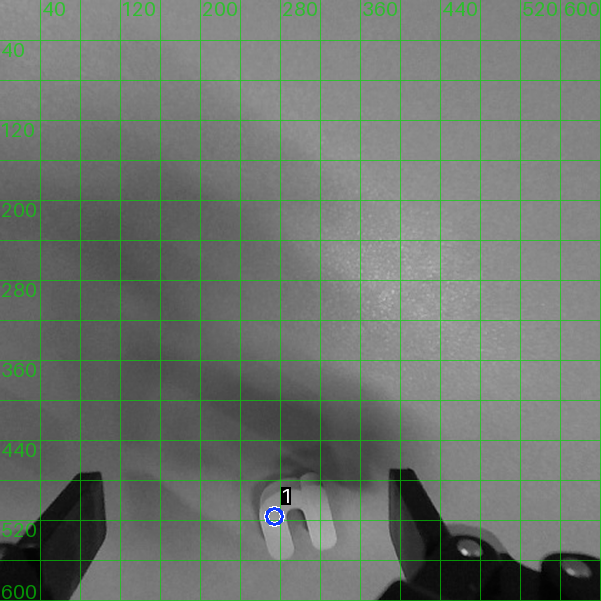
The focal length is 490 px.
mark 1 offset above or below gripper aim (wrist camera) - down by 9 millimeters
